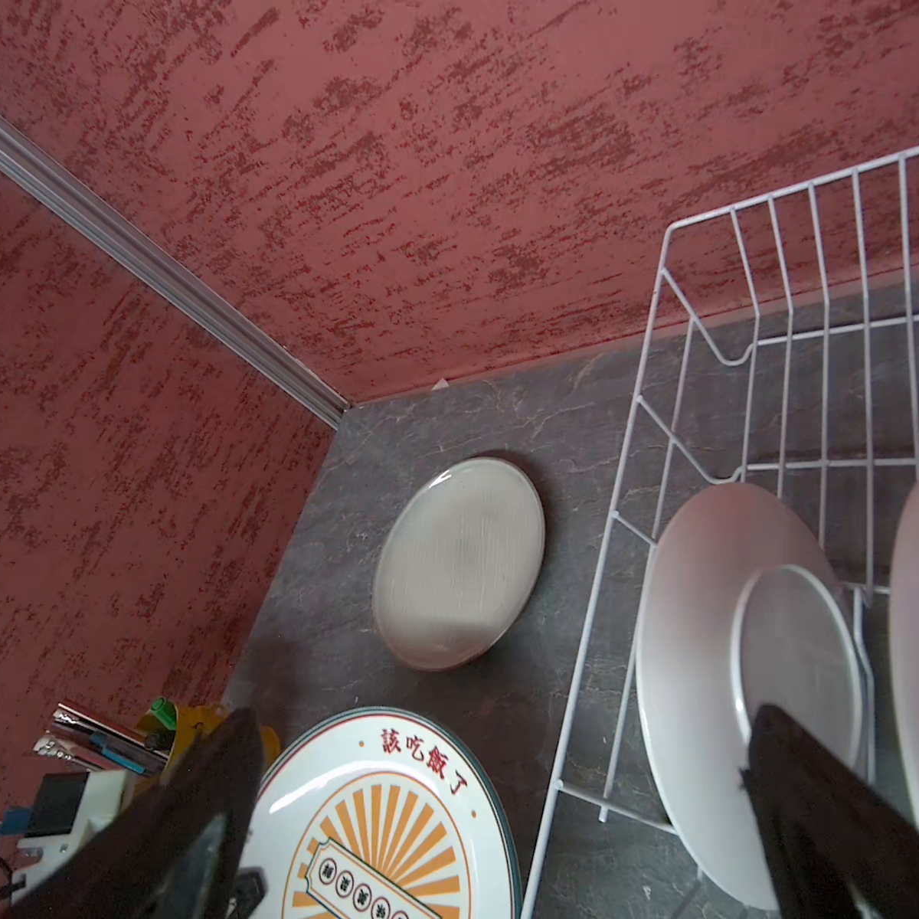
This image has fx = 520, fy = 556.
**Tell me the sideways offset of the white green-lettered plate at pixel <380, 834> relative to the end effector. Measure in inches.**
It comes to 3.1 inches to the left.

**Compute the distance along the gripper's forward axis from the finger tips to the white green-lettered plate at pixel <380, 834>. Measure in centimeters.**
About 13.7 centimeters along the axis.

